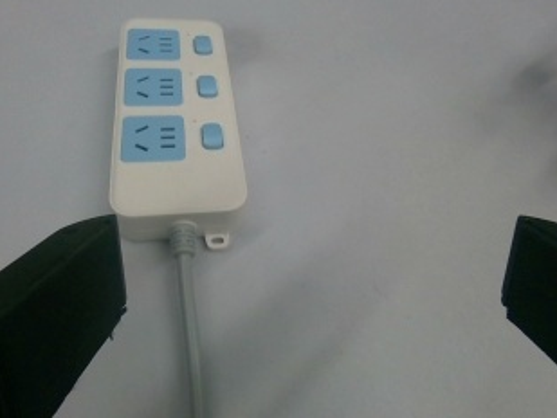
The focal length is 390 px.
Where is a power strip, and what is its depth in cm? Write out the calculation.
Pixel: (175, 119)
Edge pixels: (114, 134), (238, 134)
Span in pixels = 238 − 114 = 124 px
Actual span ≈ 6.9 cm
Distance from the camera = focal length × actual span ÷ span in pixels = 390 × 6.9 ÷ 124 = 21.7 cm
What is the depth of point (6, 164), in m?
0.227
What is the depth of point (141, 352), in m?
0.181
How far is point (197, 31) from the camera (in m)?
0.276
